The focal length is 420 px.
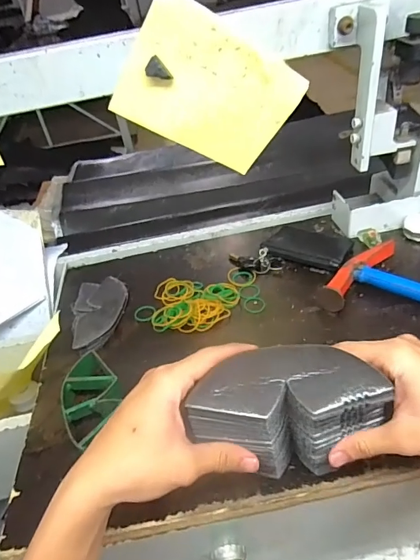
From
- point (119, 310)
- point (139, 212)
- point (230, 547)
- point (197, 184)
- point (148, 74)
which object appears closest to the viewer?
point (230, 547)

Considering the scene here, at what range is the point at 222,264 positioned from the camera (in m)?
0.613

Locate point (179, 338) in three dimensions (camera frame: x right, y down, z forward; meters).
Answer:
(-0.037, 0.070, 0.502)

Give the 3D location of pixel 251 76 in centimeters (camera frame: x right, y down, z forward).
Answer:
(5.2, -25.4, 51.7)

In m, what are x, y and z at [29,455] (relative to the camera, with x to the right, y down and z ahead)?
(-0.175, 0.169, 0.402)

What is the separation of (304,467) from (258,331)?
168mm

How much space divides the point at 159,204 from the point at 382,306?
1040 mm

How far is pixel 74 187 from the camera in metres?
1.659

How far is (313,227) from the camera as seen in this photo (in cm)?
65.4

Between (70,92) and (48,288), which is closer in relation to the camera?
(70,92)

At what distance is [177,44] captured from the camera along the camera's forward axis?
1.591 feet

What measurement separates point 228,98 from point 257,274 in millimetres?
234

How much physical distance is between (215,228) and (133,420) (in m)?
0.455

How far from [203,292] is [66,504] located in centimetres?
32.4

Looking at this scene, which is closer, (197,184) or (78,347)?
(78,347)

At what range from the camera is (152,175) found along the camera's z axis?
162.7cm

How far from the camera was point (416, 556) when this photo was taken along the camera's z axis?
476mm

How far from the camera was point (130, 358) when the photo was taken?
486 mm

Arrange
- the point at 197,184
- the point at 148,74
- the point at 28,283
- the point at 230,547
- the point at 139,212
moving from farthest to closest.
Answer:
the point at 197,184, the point at 139,212, the point at 28,283, the point at 148,74, the point at 230,547

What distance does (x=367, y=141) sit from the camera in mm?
534

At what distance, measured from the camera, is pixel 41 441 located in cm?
41.5

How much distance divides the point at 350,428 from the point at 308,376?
0.060 m

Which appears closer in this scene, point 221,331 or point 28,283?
point 221,331
